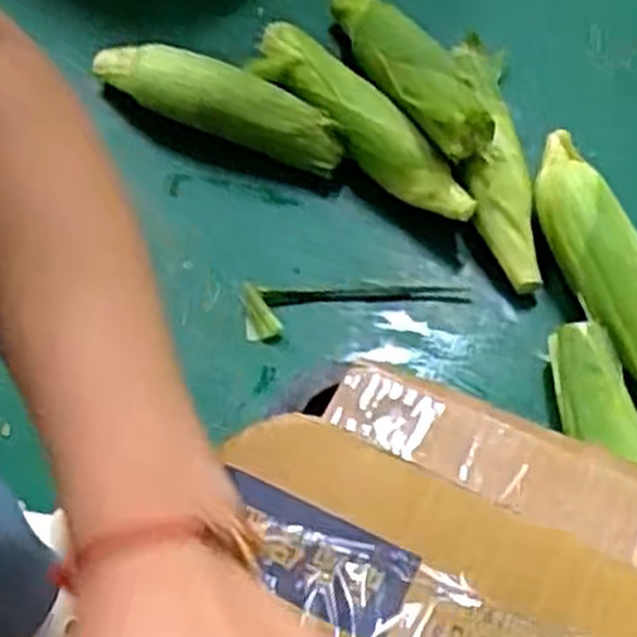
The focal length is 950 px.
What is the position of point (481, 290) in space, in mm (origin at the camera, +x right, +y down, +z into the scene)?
(129, -22, 754)

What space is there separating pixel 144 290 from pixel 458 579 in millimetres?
154

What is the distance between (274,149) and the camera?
81.9 cm

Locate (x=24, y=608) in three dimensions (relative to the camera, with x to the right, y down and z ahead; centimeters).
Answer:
(-13.8, 13.6, 43.9)

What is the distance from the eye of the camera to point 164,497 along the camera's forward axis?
0.295 m

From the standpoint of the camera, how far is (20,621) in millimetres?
439

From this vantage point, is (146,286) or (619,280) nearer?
(146,286)

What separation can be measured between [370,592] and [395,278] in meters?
0.443

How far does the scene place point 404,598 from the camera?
0.335 m

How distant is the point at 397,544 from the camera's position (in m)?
0.346

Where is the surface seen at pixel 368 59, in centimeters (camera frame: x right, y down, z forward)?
(4.4, -22.2, 83.4)

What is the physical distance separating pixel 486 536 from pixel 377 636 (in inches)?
2.12

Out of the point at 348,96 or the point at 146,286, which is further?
the point at 348,96

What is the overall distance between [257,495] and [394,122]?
48.9 cm

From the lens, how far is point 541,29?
37.53 inches

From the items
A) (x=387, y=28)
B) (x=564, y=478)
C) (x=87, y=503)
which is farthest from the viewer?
(x=387, y=28)

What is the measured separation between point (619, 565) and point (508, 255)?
1.421 ft

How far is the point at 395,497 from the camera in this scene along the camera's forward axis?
353 millimetres

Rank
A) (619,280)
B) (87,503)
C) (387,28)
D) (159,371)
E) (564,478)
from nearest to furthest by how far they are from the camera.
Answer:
1. (87,503)
2. (159,371)
3. (564,478)
4. (619,280)
5. (387,28)

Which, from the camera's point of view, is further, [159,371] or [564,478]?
[564,478]

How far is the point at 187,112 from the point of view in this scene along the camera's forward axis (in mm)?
841

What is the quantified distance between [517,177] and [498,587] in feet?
1.547

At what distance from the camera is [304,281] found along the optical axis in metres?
0.763
